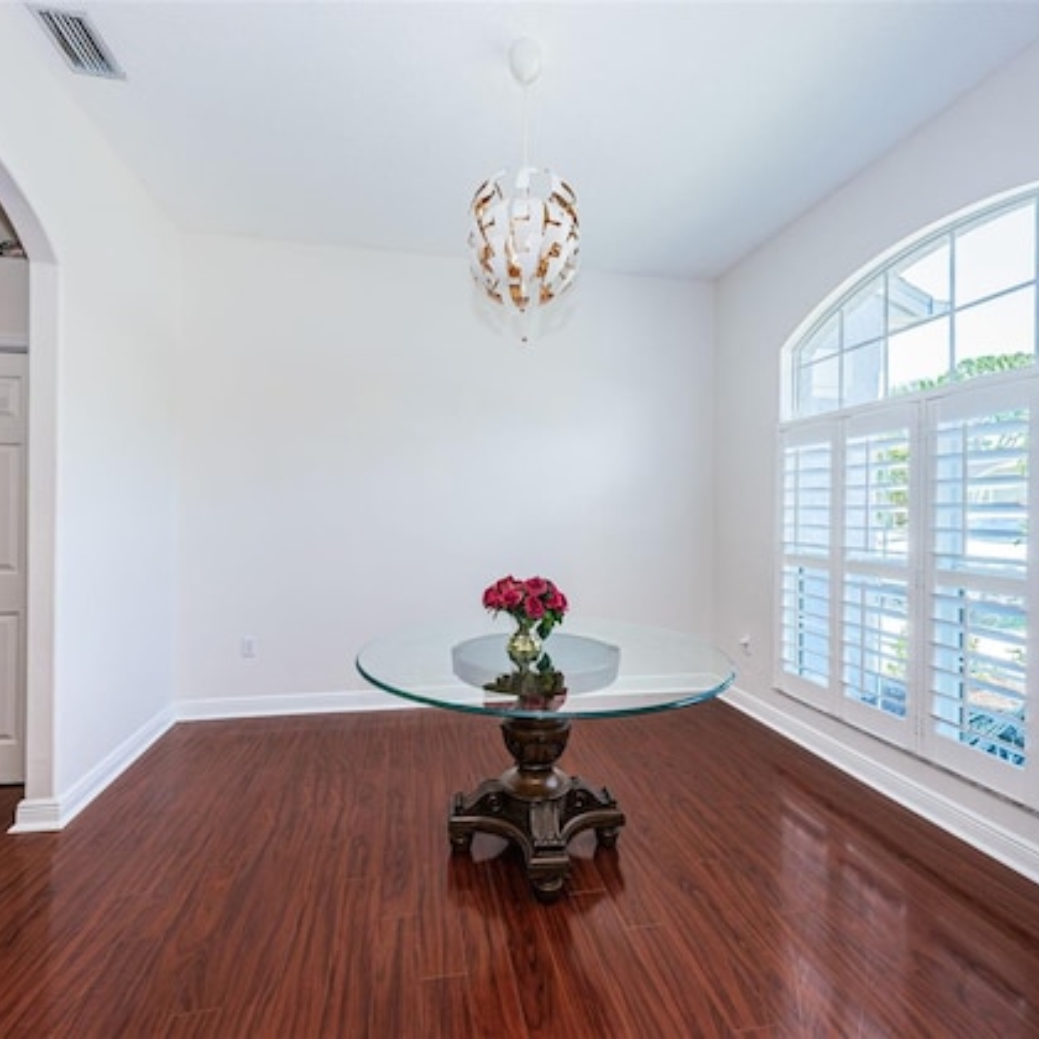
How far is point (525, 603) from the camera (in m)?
2.207
